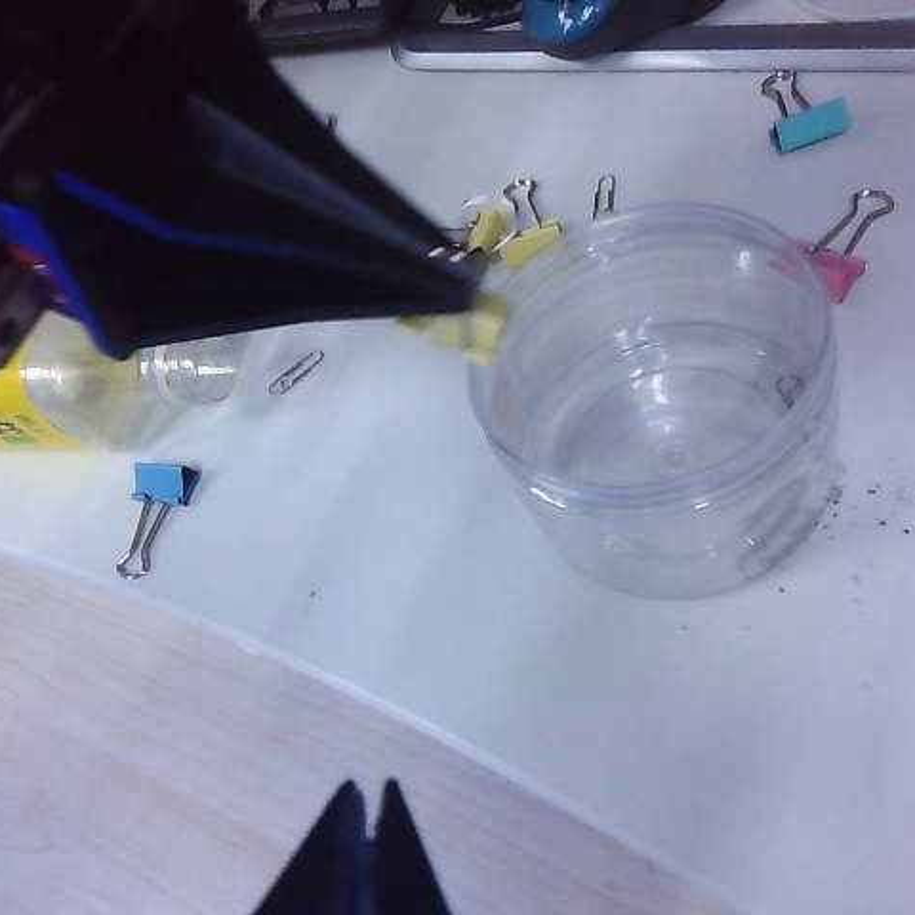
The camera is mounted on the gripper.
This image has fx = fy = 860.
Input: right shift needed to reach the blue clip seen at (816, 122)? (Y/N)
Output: Y
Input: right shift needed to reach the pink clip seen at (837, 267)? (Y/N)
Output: Y
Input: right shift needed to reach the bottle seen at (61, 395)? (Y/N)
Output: N
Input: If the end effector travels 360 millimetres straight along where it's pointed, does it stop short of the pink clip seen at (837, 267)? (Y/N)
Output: N
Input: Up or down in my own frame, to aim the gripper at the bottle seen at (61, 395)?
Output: down
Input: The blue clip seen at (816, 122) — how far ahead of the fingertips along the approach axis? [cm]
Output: 28.2 centimetres
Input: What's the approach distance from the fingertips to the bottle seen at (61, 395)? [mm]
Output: 244 millimetres
